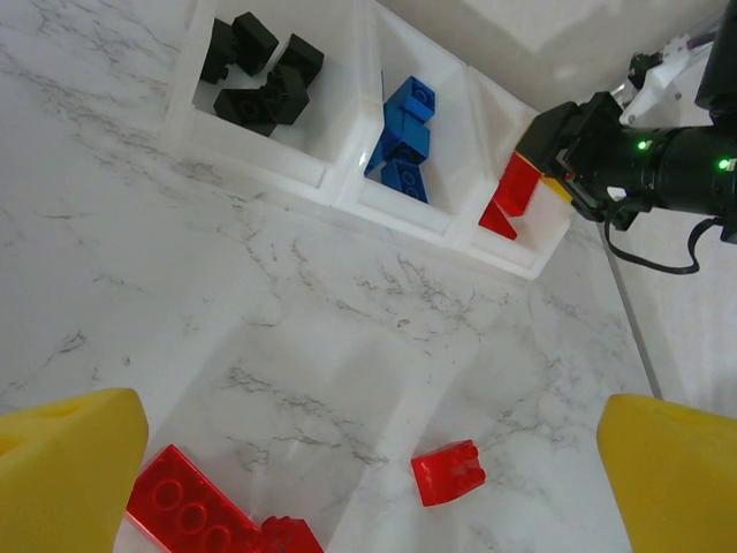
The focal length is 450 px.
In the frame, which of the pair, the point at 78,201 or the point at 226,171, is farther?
the point at 226,171

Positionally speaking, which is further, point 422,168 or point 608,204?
point 422,168

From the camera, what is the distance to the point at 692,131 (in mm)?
285

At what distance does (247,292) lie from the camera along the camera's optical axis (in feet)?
0.960

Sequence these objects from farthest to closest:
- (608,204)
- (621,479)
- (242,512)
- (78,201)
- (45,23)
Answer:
(608,204) → (45,23) → (78,201) → (242,512) → (621,479)

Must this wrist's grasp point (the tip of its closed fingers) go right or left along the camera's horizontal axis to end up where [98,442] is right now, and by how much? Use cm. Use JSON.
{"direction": "left", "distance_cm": 4.8}

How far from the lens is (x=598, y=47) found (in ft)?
2.121

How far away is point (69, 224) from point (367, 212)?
0.191m

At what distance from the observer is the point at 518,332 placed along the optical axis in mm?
453

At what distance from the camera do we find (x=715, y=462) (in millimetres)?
68

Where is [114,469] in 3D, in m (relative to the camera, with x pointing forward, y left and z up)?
(0.084, 0.047, -0.037)

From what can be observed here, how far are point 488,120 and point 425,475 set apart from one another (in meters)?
0.359

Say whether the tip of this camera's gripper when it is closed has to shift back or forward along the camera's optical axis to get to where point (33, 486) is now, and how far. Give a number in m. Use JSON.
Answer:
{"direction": "back", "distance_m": 0.031}

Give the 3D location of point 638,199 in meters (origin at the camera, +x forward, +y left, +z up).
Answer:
(0.322, -0.196, 0.054)

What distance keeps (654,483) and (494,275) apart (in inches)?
15.53

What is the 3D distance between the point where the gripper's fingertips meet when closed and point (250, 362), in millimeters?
196

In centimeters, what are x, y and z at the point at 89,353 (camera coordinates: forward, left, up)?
(22.7, 14.1, -4.0)

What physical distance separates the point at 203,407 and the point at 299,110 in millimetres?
231

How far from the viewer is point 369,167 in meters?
0.372

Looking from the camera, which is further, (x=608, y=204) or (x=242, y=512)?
(x=608, y=204)

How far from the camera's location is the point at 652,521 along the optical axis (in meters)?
0.081

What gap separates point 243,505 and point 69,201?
0.193 m

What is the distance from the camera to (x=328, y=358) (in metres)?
0.310

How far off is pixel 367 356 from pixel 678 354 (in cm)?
51.4

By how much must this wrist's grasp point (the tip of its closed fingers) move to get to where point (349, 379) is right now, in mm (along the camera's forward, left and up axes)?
(218, 13, -43)

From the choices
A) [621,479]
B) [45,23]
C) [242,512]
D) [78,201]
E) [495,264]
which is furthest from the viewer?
[495,264]

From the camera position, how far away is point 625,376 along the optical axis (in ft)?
1.826
